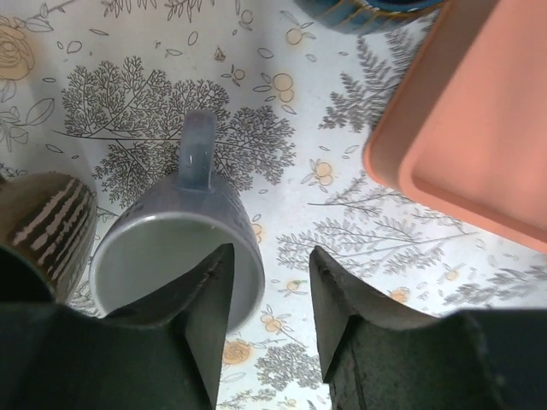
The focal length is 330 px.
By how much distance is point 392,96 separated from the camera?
198mm

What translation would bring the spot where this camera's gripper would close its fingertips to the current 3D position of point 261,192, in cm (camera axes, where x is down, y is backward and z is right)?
(-2.9, -6.7, -0.6)

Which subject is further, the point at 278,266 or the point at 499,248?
the point at 499,248

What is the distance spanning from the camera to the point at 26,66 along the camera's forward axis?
0.551 ft

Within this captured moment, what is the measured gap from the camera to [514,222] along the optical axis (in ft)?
0.737

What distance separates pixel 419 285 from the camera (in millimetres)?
270

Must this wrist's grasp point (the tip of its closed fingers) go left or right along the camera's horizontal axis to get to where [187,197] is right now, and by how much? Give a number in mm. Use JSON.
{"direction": "left", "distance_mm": 31}

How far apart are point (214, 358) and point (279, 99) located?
0.143 metres

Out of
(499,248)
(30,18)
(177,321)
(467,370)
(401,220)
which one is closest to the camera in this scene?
(467,370)

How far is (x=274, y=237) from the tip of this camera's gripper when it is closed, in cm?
8.3

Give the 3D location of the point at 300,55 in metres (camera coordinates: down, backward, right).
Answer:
(-0.084, -0.183, 0.014)

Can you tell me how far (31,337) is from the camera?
3.3cm

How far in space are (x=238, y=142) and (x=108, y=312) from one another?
0.115 metres

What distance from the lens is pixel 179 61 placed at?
0.578 ft

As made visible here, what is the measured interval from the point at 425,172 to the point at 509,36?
0.273ft

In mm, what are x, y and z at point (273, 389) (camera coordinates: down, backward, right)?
(167, -303, -1)

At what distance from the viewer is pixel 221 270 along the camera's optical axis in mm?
115

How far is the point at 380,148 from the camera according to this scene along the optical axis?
19.7 cm

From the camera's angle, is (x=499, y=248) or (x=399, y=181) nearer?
(x=399, y=181)

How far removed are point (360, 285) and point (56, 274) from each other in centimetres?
11.7

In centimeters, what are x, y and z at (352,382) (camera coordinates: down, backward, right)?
(3.4, -6.5, 1.5)

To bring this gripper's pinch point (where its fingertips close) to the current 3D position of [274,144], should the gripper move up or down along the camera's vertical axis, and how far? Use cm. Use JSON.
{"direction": "up", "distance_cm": 5.8}

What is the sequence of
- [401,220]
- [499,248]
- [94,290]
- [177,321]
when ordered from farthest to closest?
[499,248]
[401,220]
[94,290]
[177,321]

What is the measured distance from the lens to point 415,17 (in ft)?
0.427

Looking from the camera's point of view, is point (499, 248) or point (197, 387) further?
point (499, 248)

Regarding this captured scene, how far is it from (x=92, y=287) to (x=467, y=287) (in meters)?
0.281

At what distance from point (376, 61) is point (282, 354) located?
23.5 centimetres
